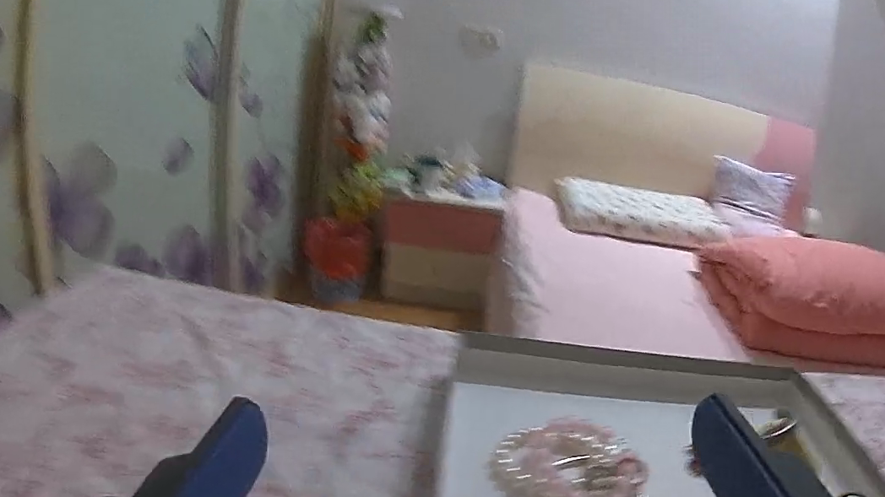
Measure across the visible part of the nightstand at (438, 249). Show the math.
True span ≈ 46.3 cm
Opposite edges: (433, 304), (445, 192)
Span in the image = sqrt((445 - 433)^2 + (304 - 192)^2) = 113 px
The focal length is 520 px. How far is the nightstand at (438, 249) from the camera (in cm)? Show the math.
Distance = focal length * true span / span in the image = 520 * 46.3 / 113 = 213.1 cm
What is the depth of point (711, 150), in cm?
216.7
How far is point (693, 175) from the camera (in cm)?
220.2
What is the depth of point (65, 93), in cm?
70.9
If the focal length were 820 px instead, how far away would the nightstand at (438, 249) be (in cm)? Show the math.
Distance = focal length * true span / span in the image = 820 * 46.3 / 113 = 336.0 cm
